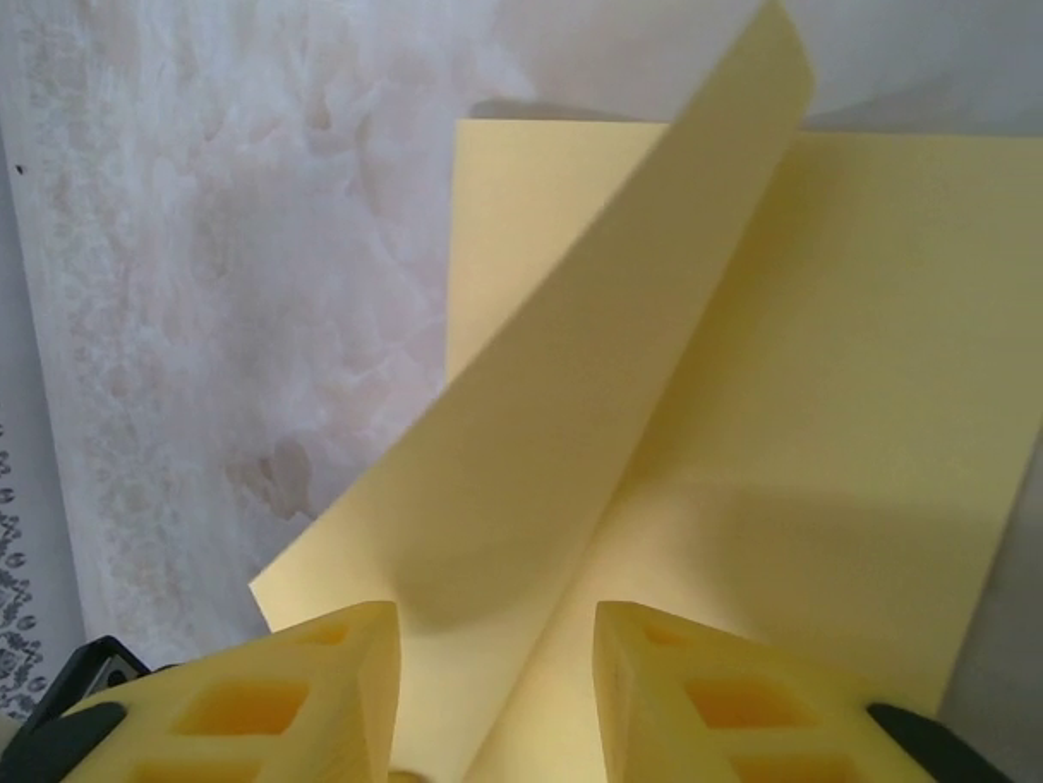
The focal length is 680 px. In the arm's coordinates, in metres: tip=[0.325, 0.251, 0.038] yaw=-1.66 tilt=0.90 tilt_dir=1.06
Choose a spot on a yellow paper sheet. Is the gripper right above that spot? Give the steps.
Yellow paper sheet: at (812, 503)
Spot straight below the gripper: (627, 576)
Offset right in the image ≈ 0.030 m
Offset up in the image ≈ 0.020 m
Image right, in the arm's axes = (cos(yaw), sin(yaw)) = (cos(-1.66), sin(-1.66)) = (-0.089, -0.996)
Image up, in the arm's axes = (-sin(yaw), cos(yaw)) = (0.996, -0.089)
Move = offset right × image right + offset up × image up = 0.030 × (-0.089, -0.996) + 0.020 × (0.996, -0.089) = (0.017, -0.032) m
New position = tip + move = (0.325, 0.251) + (0.017, -0.032) = (0.342, 0.219) m
Length of the move = √(0.017² + (-0.032)²) = 0.036 m
Lined up (within 0.02 m)? 0.036 ≥ 0.02, so no
